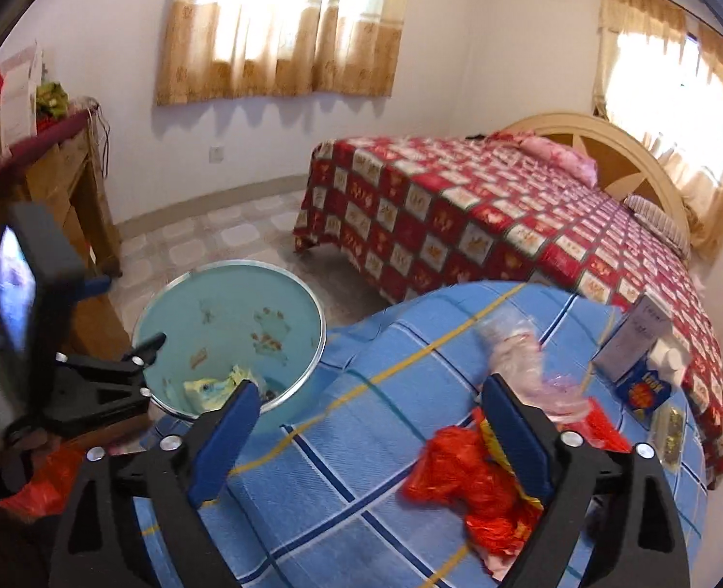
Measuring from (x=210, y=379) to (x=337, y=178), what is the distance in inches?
32.66

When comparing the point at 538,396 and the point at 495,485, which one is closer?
the point at 495,485

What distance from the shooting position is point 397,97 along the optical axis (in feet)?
6.343

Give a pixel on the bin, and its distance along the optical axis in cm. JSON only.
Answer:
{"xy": [226, 320], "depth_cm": 40.4}

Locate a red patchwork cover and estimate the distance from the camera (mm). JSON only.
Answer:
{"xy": [493, 223], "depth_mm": 619}

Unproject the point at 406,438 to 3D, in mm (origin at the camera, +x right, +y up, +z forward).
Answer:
(35, -112, 212)

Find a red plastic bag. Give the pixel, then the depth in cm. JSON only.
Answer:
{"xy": [468, 480], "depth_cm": 16.4}

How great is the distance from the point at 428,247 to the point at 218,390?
62.4 centimetres

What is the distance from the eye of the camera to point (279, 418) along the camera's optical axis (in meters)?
0.244

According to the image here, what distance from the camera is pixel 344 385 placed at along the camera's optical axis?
246 millimetres

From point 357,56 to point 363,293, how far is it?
152.8cm

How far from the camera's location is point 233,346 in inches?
17.09

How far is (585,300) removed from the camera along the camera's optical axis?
395 millimetres

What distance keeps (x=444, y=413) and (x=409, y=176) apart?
0.671 m

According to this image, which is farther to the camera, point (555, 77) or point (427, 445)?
point (555, 77)

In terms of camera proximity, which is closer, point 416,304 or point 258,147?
point 416,304

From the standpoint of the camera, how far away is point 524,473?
0.067 m

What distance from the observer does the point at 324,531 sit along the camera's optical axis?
151 millimetres

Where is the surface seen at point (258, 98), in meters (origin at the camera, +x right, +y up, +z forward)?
(-0.585, 1.107, 1.353)

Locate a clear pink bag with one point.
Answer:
[517, 359]

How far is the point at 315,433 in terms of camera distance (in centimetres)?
20.8
